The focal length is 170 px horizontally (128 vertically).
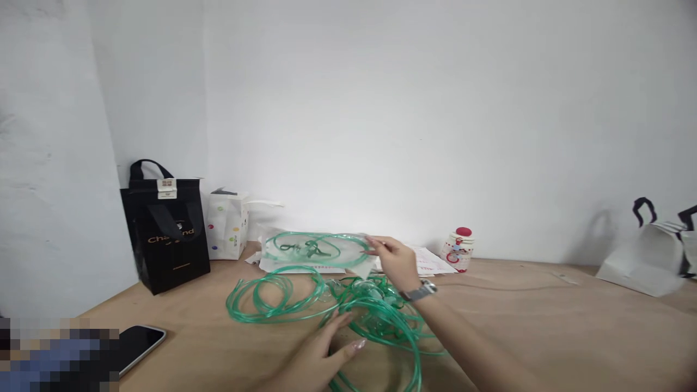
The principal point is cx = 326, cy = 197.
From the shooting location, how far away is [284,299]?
380mm

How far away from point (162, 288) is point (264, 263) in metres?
0.210

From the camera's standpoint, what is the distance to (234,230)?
0.502 metres

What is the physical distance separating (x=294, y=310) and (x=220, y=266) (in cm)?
27.4

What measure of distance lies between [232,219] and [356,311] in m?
0.431

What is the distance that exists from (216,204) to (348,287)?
0.450 meters

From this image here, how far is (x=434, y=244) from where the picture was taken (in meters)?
0.659

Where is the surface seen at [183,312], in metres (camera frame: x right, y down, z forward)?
(-0.276, 0.295, 0.332)

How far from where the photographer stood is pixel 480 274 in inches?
21.51

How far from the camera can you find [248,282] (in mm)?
408

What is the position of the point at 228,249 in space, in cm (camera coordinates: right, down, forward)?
(-28.8, 20.6, 50.8)

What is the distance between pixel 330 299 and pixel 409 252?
257 mm

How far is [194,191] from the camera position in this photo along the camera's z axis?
15.22 inches

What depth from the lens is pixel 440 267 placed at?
0.509 meters

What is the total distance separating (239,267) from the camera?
19.32 inches

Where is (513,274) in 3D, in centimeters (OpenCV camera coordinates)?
(61.6, 33.7, 56.5)

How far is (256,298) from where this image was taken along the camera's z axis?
0.385 metres
